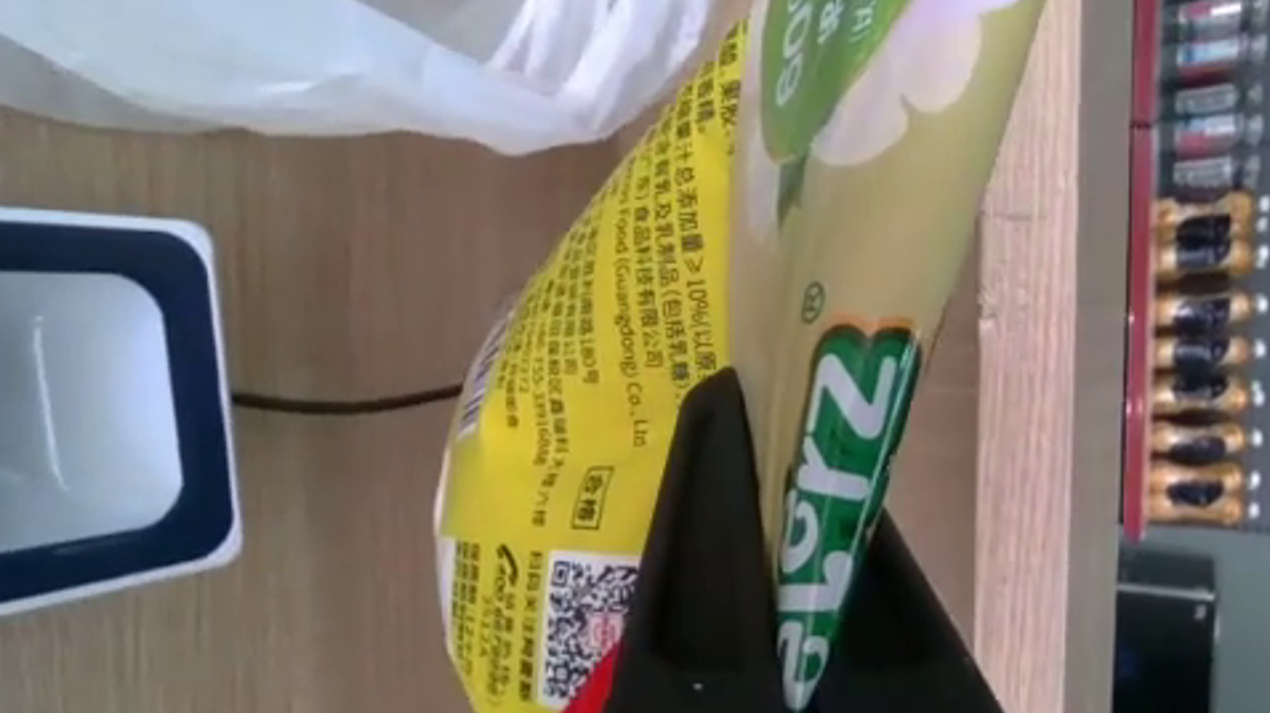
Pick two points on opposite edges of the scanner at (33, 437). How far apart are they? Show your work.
Physical size: about 9.0 cm
Opposite edges: (33, 211), (33, 607)
Size in the image = 607 - 211 = 396 px
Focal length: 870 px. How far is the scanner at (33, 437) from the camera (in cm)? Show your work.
Distance from the camera = focal length * physical size / size in the image = 870 * 9.0 / 396 = 19.8 cm
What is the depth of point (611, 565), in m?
0.117
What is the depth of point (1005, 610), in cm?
25.7
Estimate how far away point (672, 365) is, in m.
0.113
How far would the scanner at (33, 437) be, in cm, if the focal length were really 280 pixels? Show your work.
Distance from the camera = focal length * physical size / size in the image = 280 * 9.0 / 396 = 6.4 cm
